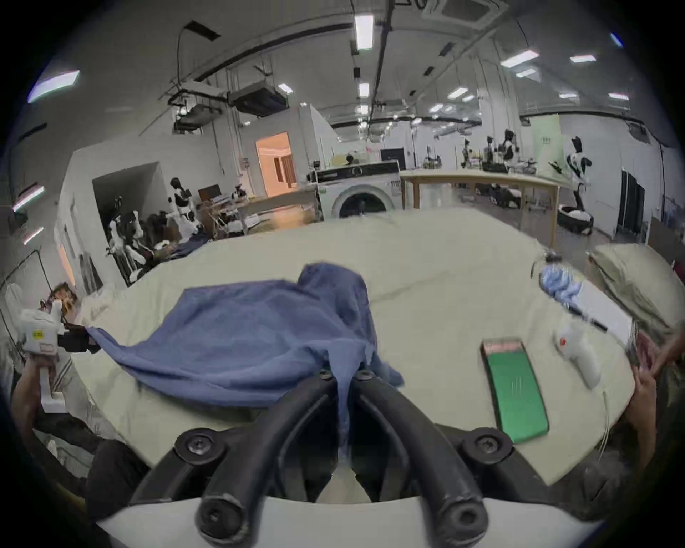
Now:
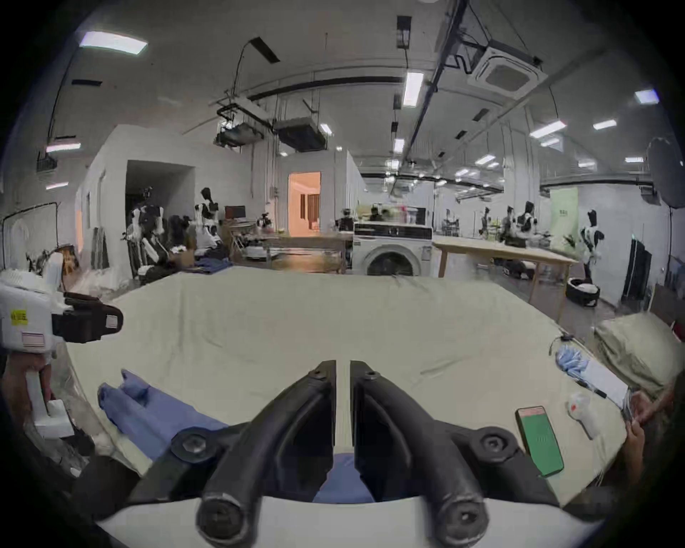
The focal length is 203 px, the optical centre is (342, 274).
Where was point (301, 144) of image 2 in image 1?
[261, 109]
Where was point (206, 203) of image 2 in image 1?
[177, 193]
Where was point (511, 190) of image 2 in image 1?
[489, 121]
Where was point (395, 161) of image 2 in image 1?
[365, 106]
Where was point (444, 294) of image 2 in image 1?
[411, 222]
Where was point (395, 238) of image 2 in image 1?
[360, 178]
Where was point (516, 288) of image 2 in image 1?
[501, 215]
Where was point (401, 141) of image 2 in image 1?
[366, 86]
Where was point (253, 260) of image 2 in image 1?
[234, 234]
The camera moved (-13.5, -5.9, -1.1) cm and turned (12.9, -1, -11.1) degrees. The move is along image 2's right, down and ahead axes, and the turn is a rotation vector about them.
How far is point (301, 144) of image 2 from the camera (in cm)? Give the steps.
Match in image 1: (261, 109)
Lens distortion: too large to triangulate
Estimated depth ≈ 521.3 cm
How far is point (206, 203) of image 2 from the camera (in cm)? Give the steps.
Match in image 1: (177, 193)
Lens distortion: too large to triangulate
Estimated depth ≈ 315.6 cm
